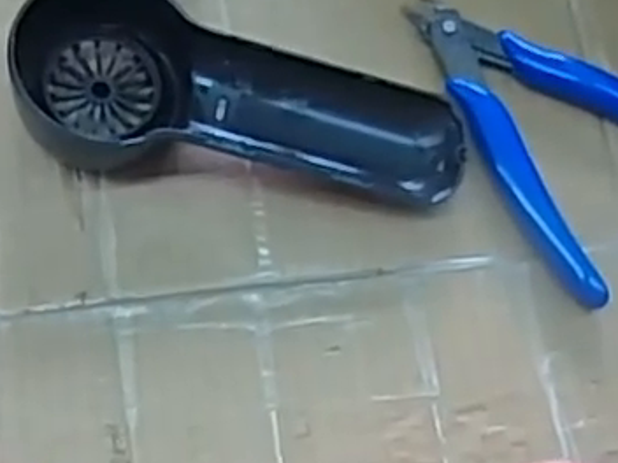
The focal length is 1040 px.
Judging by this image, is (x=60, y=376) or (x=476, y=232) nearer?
(x=60, y=376)

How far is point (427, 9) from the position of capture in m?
0.382

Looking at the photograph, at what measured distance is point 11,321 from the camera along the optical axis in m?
0.333

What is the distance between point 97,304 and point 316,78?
0.108 metres

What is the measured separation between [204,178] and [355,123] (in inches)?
2.16

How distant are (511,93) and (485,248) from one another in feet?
0.191

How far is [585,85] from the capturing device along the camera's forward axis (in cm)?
37.5

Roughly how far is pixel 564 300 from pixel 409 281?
0.171ft

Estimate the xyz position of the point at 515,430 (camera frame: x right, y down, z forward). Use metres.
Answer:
(0.065, 0.063, 0.334)

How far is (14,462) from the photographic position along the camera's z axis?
1.029ft

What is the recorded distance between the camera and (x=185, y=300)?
13.40 inches

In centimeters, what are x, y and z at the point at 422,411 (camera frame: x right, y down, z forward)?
(3.6, 5.7, 33.4)

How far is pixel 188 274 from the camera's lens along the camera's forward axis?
0.343m

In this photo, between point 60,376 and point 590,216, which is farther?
point 590,216

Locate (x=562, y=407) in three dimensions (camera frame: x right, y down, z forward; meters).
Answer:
(0.081, 0.057, 0.339)

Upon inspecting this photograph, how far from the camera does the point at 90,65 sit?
0.354 meters

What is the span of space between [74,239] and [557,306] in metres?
0.163

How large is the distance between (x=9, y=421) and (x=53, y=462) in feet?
0.063

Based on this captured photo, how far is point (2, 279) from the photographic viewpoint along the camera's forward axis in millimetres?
337

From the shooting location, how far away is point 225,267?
34.5cm
